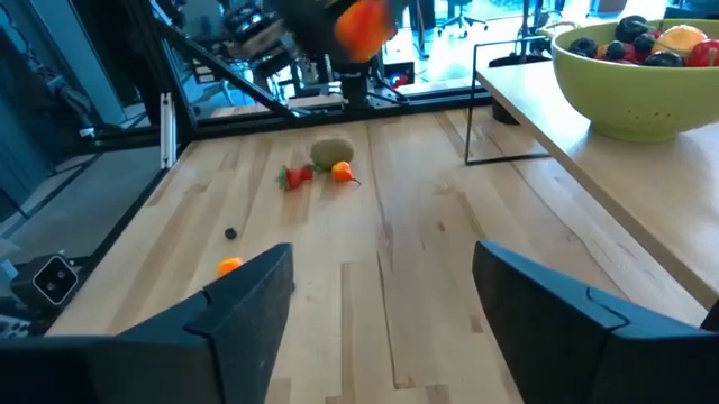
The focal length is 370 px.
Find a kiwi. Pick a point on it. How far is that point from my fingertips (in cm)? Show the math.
Where the fingertips would meet: pixel (394, 264), depth ≈ 10.9 cm
Kiwi: pixel (333, 150), depth ≈ 58.5 cm
Ahead = object depth - fingertip depth = 58.5 - 10.9 = 47.6 cm
Right of the fingertips ≈ -5.2 cm
Down from the fingertips ≈ -10.1 cm
Total distance = √(ahead² + right² + down²) = √(47.6² + (-5.2)² + (-10.1)²) = 48.9 cm
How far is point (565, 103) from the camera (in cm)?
36.4
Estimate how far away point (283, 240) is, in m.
0.467
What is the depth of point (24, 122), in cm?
234.6
